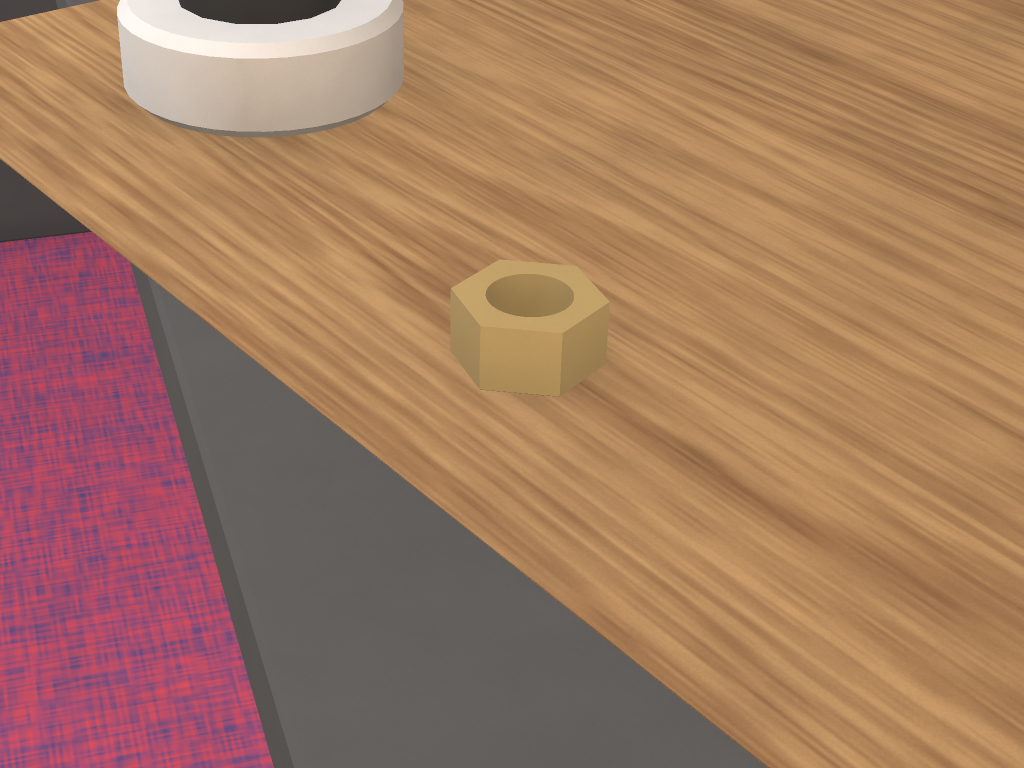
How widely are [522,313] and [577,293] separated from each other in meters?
0.02

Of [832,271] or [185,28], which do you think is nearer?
[832,271]

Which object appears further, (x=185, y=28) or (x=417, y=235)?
(x=185, y=28)

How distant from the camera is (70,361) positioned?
6.051ft

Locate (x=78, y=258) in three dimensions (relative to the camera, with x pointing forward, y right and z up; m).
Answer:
(2.034, -0.496, 0.144)

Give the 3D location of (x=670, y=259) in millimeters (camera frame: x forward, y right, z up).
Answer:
(556, 50, 39)

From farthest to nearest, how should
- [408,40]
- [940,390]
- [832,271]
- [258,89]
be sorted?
[408,40] → [258,89] → [832,271] → [940,390]

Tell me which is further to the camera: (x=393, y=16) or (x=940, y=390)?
(x=393, y=16)

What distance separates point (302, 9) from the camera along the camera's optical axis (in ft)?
2.05

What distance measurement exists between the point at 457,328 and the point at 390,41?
179 millimetres

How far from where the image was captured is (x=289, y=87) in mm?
614

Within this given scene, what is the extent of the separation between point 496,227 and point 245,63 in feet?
0.36

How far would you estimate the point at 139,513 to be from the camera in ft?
5.33

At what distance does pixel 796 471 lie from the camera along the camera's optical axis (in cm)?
45.9

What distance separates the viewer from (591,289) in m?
0.50

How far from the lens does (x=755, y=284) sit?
544 mm

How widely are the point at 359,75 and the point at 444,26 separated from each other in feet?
0.34

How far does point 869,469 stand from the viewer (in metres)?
0.46

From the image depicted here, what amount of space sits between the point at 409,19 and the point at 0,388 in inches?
46.47

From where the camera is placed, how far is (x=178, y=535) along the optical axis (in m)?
1.60

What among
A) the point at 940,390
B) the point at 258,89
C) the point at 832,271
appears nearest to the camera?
the point at 940,390

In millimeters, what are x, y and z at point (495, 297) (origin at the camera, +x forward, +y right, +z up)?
(502, -5, 24)

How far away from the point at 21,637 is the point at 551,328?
110.4cm
